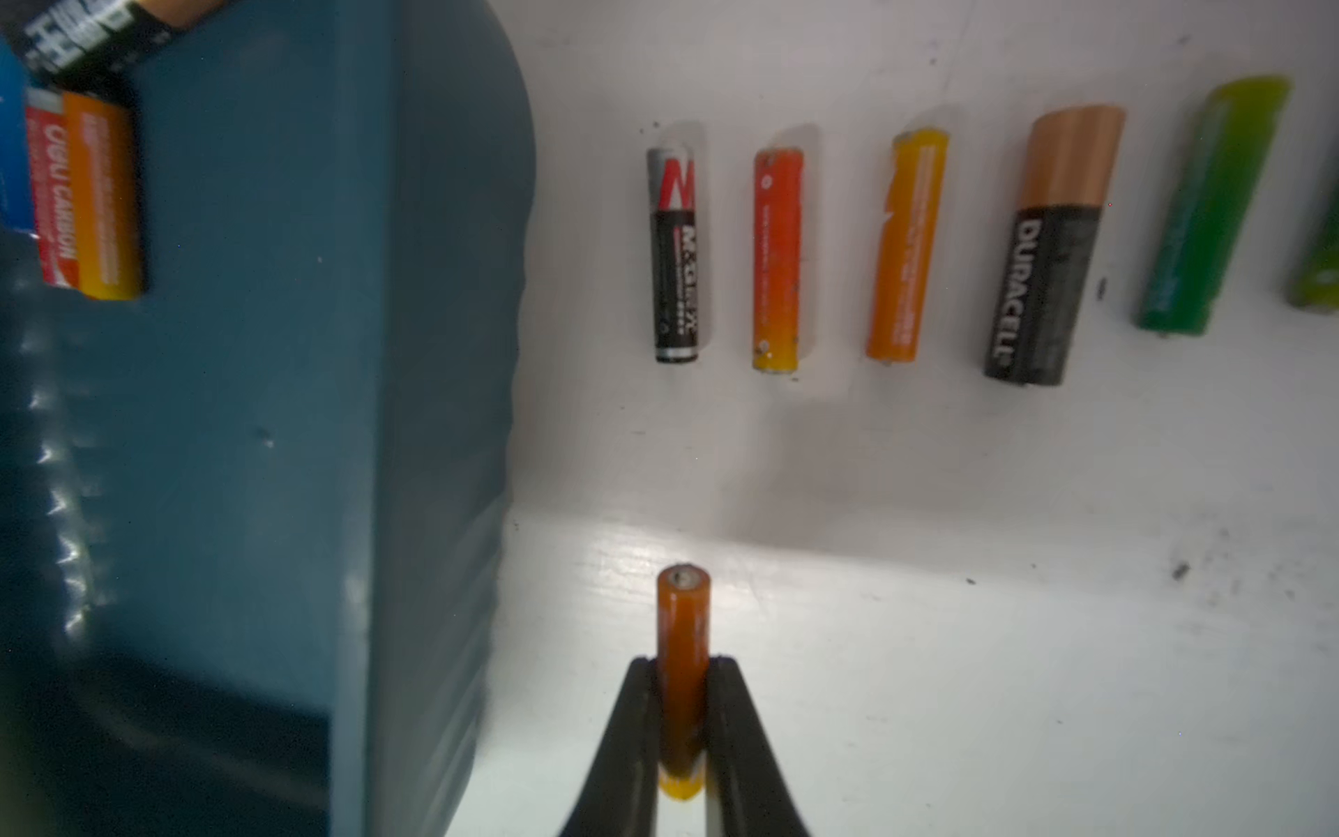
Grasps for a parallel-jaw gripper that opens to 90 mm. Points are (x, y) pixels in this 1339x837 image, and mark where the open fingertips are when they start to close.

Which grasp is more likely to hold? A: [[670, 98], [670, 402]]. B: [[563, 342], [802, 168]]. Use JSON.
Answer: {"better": "A", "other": "slips"}

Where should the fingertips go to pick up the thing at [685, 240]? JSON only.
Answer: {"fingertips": [[663, 395], [682, 107]]}

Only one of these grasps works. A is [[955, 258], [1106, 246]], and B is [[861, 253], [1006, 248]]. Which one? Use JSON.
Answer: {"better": "A", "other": "finger_hits_object"}

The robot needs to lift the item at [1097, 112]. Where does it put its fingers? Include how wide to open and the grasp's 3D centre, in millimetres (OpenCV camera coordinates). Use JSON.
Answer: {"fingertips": [[981, 427], [1085, 56]], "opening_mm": 69, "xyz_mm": [76, -31, 98]}

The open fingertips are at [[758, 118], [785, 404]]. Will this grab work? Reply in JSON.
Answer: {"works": true}

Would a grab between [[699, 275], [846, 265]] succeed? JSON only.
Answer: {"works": false, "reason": "blocked"}

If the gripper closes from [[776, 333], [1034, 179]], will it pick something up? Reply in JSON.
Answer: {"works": false, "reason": "blocked"}

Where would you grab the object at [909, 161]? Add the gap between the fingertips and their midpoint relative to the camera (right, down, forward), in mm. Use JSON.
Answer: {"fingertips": [[858, 414], [939, 69]], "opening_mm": 67, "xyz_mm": [49, -32, 101]}

